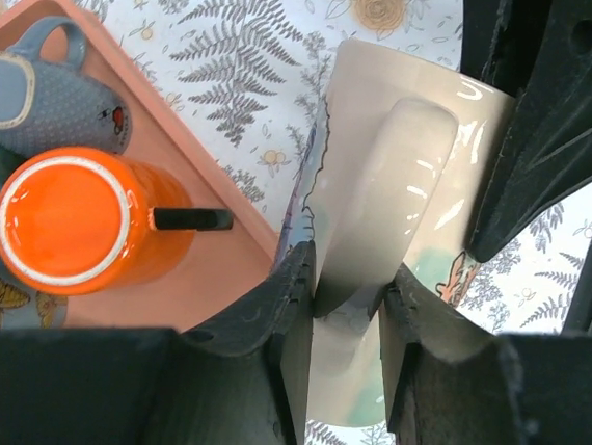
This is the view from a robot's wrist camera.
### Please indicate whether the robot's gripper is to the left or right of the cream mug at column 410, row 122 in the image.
left

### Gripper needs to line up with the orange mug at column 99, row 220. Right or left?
left

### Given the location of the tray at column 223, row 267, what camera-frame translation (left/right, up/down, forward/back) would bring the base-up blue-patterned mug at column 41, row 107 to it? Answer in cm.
right: 7.9, down: 10.1 and forward: 8.1

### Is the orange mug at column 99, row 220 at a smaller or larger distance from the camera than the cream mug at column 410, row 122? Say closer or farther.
farther

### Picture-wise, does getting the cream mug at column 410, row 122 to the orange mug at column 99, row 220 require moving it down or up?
down

